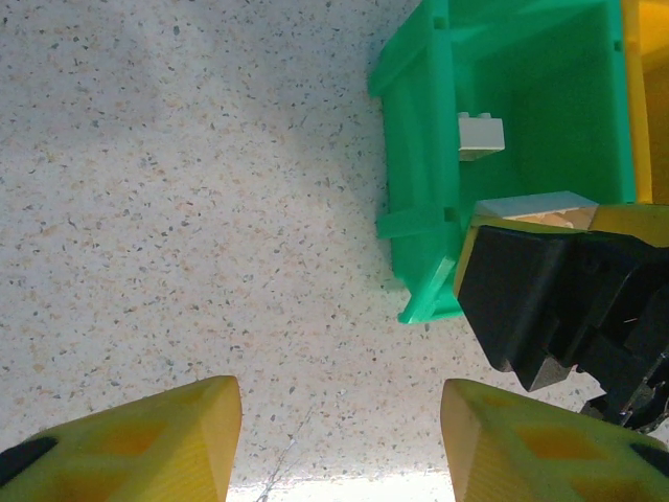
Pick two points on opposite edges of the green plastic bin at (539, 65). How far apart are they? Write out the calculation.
True size ≈ 13.3 cm
Edge pixels: (387, 163), (630, 146)
Size in the image = √((630 - 387)² + (163 - 146)²) = 244 px
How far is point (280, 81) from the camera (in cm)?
24.5
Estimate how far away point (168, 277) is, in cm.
22.2
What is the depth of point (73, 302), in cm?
20.8
